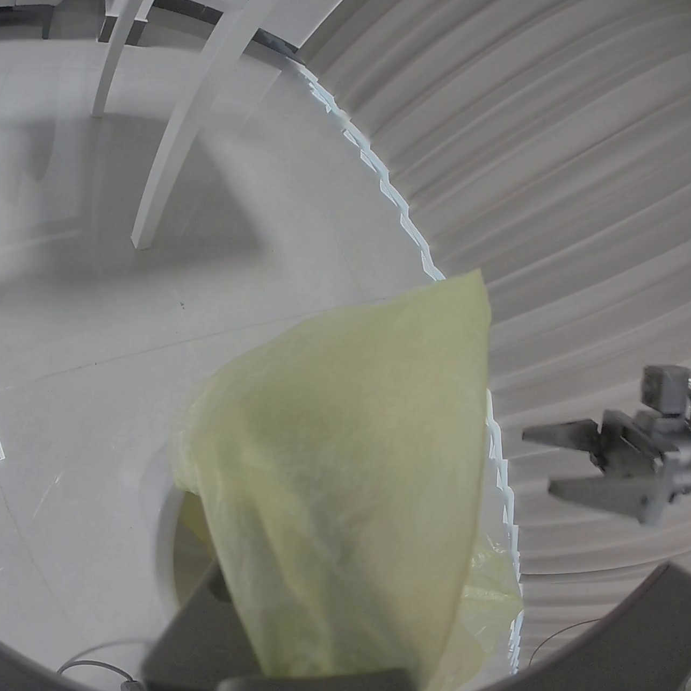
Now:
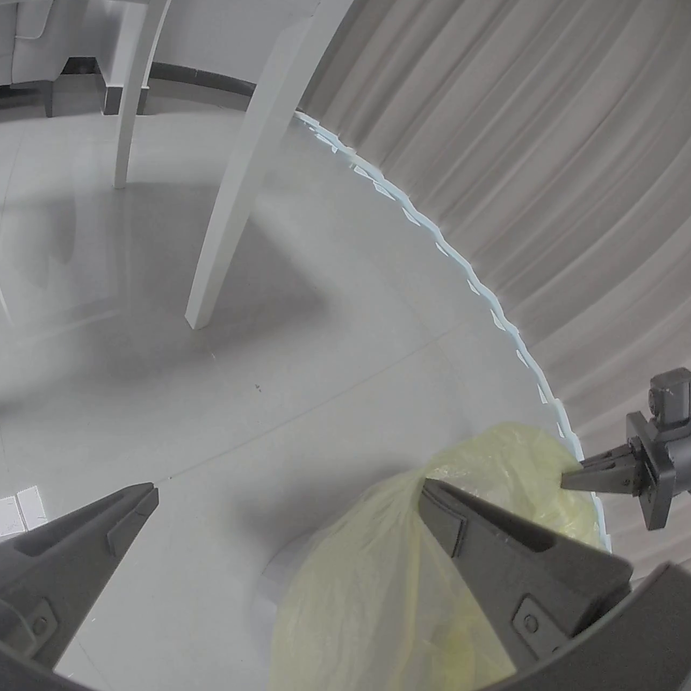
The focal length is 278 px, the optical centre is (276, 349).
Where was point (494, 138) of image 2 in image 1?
[482, 134]
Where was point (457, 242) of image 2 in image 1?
[420, 221]
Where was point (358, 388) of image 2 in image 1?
[275, 324]
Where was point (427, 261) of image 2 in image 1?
[385, 233]
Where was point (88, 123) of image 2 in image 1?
[81, 49]
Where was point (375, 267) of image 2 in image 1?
[326, 226]
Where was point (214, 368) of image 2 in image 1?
[148, 283]
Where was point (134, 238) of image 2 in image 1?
[101, 165]
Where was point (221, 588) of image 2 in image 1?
[121, 461]
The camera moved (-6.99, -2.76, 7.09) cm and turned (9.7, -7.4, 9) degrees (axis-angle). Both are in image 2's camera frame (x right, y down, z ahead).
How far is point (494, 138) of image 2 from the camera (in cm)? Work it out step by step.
Match in image 1: (482, 134)
Lens distortion: too large to triangulate
Depth ≈ 79.3 cm
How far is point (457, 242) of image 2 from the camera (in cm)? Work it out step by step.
Match in image 1: (420, 221)
Lens distortion: too large to triangulate
Depth ≈ 107.0 cm
